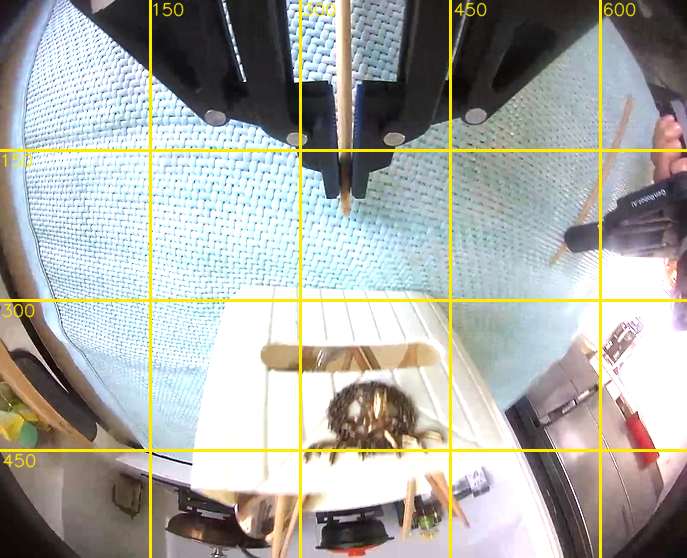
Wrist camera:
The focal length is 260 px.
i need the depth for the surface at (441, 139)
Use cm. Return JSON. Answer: {"result_cm": 13.0}
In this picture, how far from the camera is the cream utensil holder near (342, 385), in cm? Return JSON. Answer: {"result_cm": 10.0}
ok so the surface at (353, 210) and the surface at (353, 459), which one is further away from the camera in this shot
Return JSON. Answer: {"result": "surface at (353, 210)"}
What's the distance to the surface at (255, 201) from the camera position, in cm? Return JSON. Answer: {"result_cm": 13.4}
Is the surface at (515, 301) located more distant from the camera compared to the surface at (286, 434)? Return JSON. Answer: {"result": true}
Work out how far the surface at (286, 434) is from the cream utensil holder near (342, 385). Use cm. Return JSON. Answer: {"result_cm": 3.2}
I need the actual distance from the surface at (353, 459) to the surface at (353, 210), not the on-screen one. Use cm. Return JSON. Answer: {"result_cm": 12.2}
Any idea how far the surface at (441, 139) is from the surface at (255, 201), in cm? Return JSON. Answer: {"result_cm": 10.9}
